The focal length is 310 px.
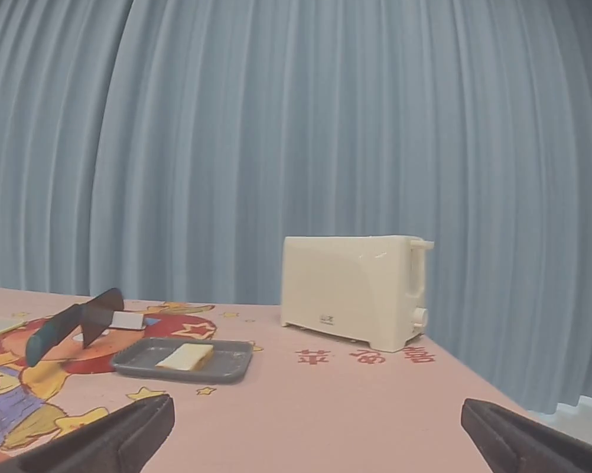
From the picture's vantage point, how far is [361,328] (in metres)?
0.422

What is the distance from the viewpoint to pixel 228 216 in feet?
3.972

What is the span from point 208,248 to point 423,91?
1.136 m

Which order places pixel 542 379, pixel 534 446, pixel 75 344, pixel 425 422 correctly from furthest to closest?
pixel 542 379
pixel 75 344
pixel 425 422
pixel 534 446

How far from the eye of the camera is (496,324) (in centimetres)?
120.1

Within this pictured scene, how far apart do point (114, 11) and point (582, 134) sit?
247.6cm

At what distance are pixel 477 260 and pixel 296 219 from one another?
0.810m

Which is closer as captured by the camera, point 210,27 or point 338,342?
point 338,342

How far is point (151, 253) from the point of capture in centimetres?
124.0

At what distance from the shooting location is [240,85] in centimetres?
123.2

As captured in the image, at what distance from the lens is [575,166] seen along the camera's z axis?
1178mm

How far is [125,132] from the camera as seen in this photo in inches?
49.30

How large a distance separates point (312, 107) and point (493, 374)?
1.462 m

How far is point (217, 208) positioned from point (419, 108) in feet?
3.135

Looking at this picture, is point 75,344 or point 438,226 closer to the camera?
point 75,344

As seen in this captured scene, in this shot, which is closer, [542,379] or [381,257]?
[381,257]

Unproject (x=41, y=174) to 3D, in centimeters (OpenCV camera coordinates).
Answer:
(-123.2, -31.0, 124.2)

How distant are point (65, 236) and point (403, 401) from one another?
1.506 meters

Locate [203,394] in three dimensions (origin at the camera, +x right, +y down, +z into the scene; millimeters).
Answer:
(-93, 154, 276)

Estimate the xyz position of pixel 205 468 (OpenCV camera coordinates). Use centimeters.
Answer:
(-6.3, 15.4, 17.1)

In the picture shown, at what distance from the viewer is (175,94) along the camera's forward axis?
1.247 metres

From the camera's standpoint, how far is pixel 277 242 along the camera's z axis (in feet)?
3.971

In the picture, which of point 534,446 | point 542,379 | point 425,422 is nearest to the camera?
point 534,446
